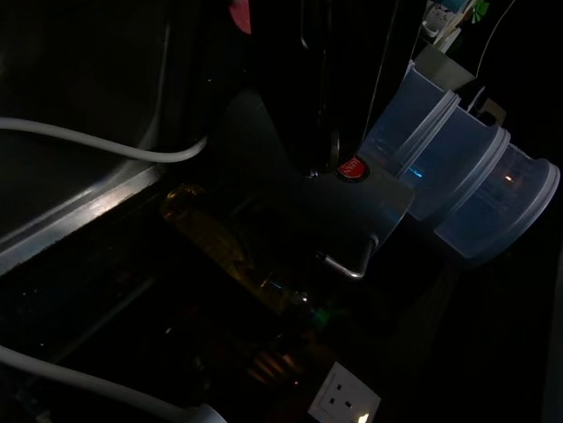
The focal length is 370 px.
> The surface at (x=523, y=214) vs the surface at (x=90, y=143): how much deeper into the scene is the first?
Close to 17.4 centimeters.
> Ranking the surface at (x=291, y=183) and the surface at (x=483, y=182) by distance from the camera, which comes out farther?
I think the surface at (x=483, y=182).
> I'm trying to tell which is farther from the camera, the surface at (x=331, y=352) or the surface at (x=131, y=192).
The surface at (x=331, y=352) is further away.
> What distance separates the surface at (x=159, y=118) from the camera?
Somewhere near 42.2 centimeters.
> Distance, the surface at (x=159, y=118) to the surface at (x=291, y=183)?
My estimate is 17.0 centimeters.
